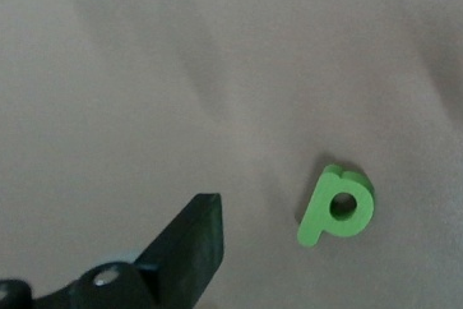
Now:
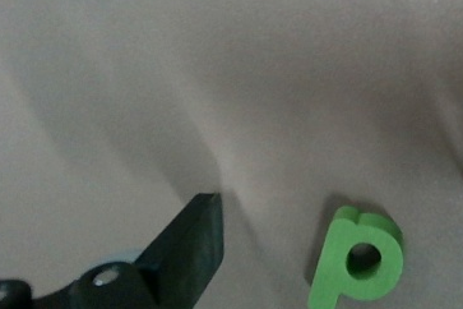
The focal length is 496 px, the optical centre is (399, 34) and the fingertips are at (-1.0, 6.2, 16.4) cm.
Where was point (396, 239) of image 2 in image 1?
[369, 192]
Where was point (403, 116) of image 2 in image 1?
[383, 99]
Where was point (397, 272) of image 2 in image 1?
[367, 217]
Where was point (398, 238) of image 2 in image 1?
[371, 191]
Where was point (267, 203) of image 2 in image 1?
[270, 157]
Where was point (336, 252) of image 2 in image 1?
[322, 198]
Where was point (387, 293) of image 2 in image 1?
[358, 232]
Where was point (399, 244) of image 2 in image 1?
[371, 196]
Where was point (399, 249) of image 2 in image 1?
[371, 200]
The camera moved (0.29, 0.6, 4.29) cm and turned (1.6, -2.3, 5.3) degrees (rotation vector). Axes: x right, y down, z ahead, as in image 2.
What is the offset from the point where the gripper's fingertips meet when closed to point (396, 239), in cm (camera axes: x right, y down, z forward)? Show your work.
In image 1: (369, 192)
Lens distortion: small
Corrected for the turn = (369, 192) rotated by (-1.6, 2.3, -5.3) degrees = (404, 208)
Disparity in y = 208 − 239 = -31 px
Pixels from centre = 208 − 34 = 174 px
Depth = (focal length × move down − pixels from centre × move ahead) / disparity = (496 × 0.6 − 174 × 4.29) / (-31) = (297.6 − 746.46) / (-31) = -448.86 / (-31) = 14.5 cm
Right of the camera = (x − centre x) × depth / focal length = (396 − 399) × 14.5 / 496 = -0.1 cm
Down from the camera = (y − centre y) × depth / focal length = (239 − 34) × 14.5 / 496 = 6.0 cm
From the fingertips = (right, down, depth) − fingertips = (-0.1, 6.0, 14.5) − (-1.0, 6.2, 16.4) = (0.9, -0.2, -1.9) cm
If I closed now, would that point be between the fingertips? yes
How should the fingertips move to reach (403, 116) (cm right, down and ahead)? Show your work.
In image 1: (383, 99)
Lens distortion: small
Corrected for the turn = (383, 99) rotated by (-1.6, 2.3, -5.3) degrees = (410, 113)
Disparity in x = 410 − 403 = 7 px, too small to triangulate
Depth ≈ 14.7 cm
Right of the camera = (x − centre x) × depth / focal length = (403 − 399) × 14.7 / 496 = 0.1 cm
Down from the camera = (y − centre y) × depth / focal length = (116 − 34) × 14.7 / 496 = 2.4 cm
From the fingertips = (right, down, depth) − fingertips = (0.1, 2.4, 14.7) − (-1.0, 6.2, 16.4) = (1.1, -3.8, -1.7) cm
If I closed now, would that point be between the fingertips? no
